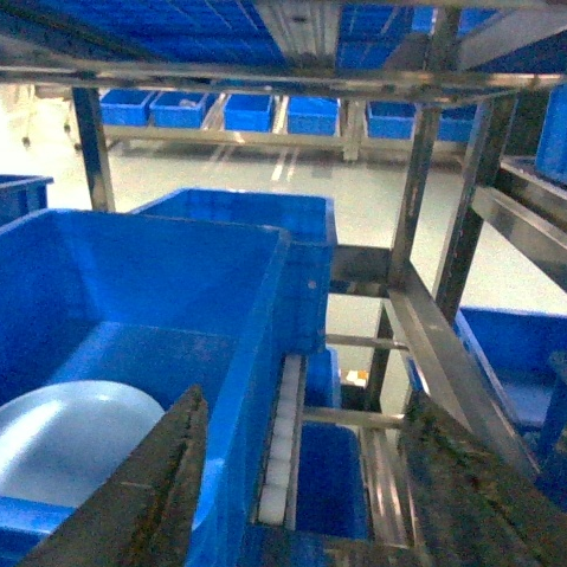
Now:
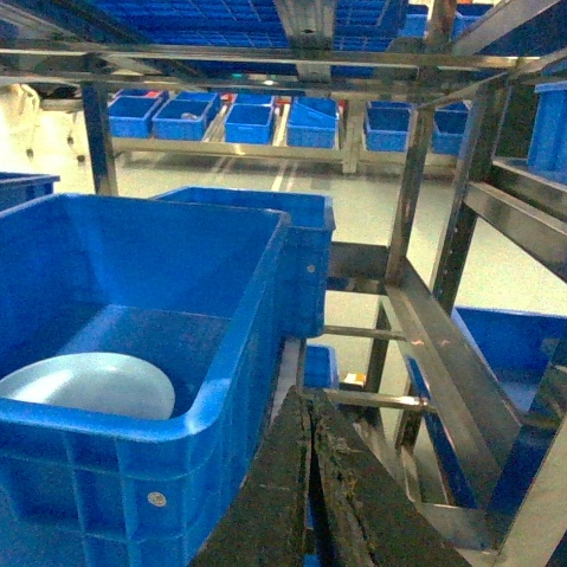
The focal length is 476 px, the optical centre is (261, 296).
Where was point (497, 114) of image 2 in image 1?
[506, 116]
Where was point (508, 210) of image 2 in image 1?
[516, 220]
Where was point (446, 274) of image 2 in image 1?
[451, 277]
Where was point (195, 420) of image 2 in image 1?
hidden
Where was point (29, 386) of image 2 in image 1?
[16, 422]
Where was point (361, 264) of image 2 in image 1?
[363, 267]
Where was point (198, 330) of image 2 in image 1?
[195, 350]
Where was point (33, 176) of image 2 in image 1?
[26, 179]
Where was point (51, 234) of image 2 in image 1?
[42, 252]
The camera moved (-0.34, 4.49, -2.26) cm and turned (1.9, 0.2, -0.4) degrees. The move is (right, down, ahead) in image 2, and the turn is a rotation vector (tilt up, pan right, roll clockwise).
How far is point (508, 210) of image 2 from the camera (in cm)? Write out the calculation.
Match in image 1: (516, 220)
Lens distortion: small
Without the rotation = (516, 220) rotated by (-1.9, -0.2, 0.4) degrees = (513, 238)
Disparity in y = 238 - 210 = 28 px
Pixels from centre = 238 - 296 = -58 px
Depth = (focal length × move down - pixels from centre × move ahead) / disparity = (476 × 4.49 - (-58) × (-2.26)) / 28 = (2137.24 - 131.08) / 28 = 2006.16 / 28 = 71.6 cm
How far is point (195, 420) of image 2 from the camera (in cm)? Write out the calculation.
Match in image 1: hidden, so can't triangulate
Depth ≈ 22.3 cm
